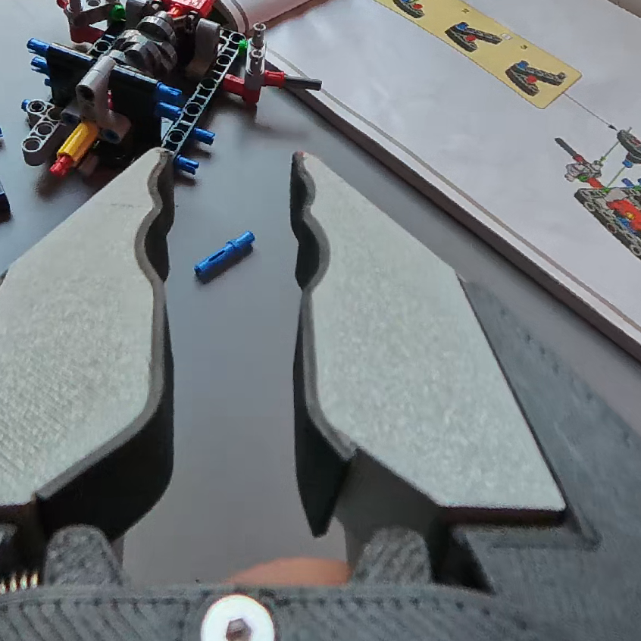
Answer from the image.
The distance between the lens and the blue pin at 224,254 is 19.9 cm.
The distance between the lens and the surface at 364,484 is 7.3 cm.
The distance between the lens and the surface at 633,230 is 24.9 cm.
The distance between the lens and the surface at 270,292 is 20.3 cm.
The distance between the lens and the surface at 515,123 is 26.5 cm.
